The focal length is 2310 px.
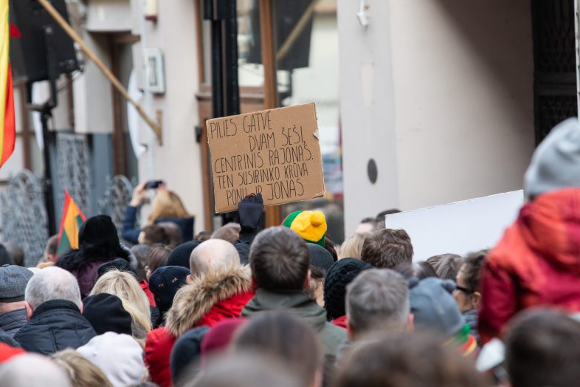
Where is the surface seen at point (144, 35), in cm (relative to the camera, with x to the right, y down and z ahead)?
(-180, -196, 2860)

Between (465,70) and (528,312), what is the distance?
576 inches

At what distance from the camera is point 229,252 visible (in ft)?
39.0

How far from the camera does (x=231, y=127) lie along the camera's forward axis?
15419mm

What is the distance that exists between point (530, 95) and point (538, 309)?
50.0 feet

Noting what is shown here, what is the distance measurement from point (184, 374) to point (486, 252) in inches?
66.3

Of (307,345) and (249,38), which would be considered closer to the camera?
(307,345)

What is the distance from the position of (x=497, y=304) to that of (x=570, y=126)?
24.7 inches

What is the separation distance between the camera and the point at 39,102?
35.3 m

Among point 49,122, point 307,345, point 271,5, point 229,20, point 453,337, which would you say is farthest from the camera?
point 49,122

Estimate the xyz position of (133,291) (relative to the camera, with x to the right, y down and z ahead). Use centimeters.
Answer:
(-85, 53, 1252)

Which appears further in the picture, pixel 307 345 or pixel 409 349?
pixel 307 345

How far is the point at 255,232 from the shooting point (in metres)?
14.0

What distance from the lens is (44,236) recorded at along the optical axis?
3314 cm

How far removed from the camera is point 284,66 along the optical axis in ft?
82.0

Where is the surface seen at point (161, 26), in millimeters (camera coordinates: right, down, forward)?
(-1533, -2001, 27660)

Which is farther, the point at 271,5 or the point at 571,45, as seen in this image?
the point at 271,5

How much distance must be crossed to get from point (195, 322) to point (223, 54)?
27.0 feet

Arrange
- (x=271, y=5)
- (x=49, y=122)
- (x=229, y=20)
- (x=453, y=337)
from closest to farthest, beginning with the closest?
(x=453, y=337) → (x=229, y=20) → (x=271, y=5) → (x=49, y=122)

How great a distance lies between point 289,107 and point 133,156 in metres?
16.8

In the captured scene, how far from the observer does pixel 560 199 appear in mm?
7421

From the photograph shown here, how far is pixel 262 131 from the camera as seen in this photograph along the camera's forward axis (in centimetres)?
1527

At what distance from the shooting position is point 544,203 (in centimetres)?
743
